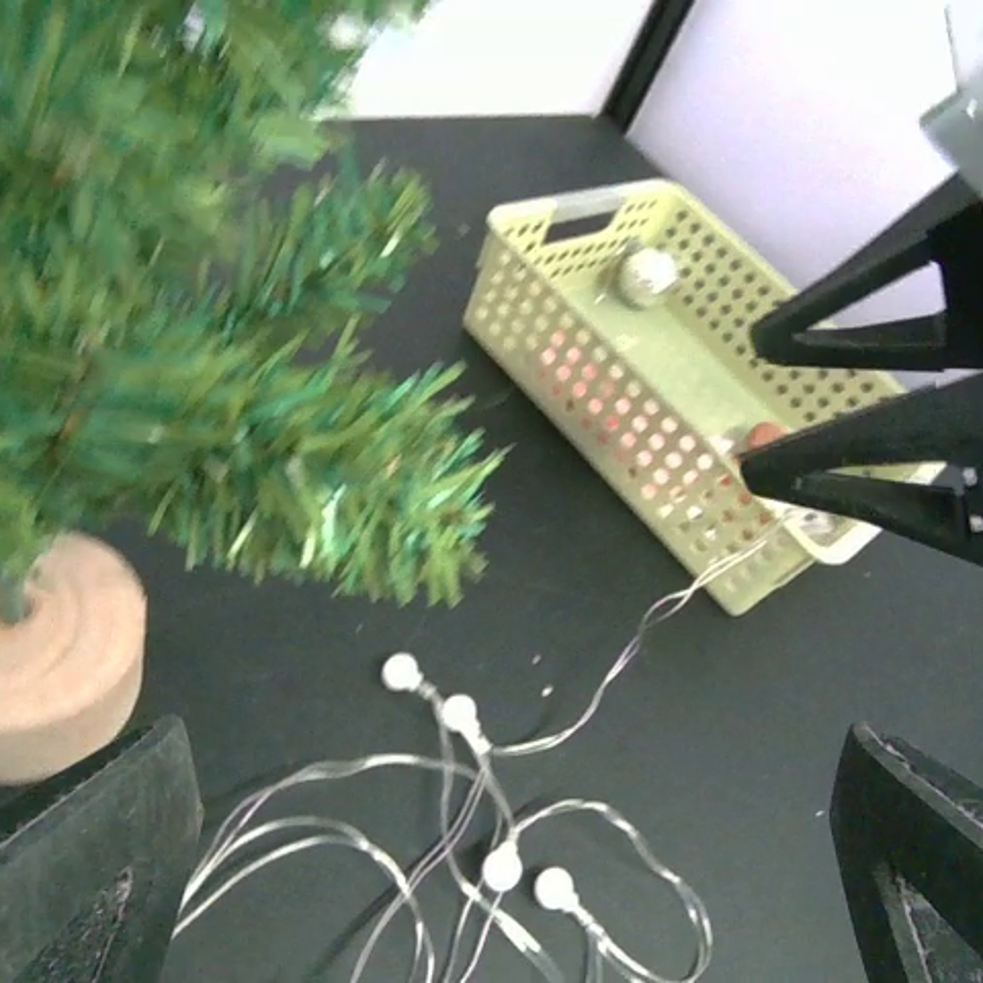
(1) one word, left or right: which side of the tree is the basket seen at column 654, row 390 on in the picture? Format: JSON
Solution: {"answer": "right"}
(2) To reach where the white bulb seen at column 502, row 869 sits, must the tree move closer to the camera or farther from the camera? Format: JSON
Solution: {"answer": "farther"}
(3) For a robot that picked up the basket seen at column 654, row 390, which way would it carry it to reach the white bulb, left or right in the frame? Format: JSON
Solution: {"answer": "left"}
(4) If the gripper moves 60 centimetres straight forward, do its fingertips undershoot the position level with the basket seen at column 654, row 390? Format: JSON
Solution: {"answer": false}
(5) In the image, is the basket seen at column 654, row 390 down or up with respect to the white bulb? Format: JSON
Solution: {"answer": "up"}
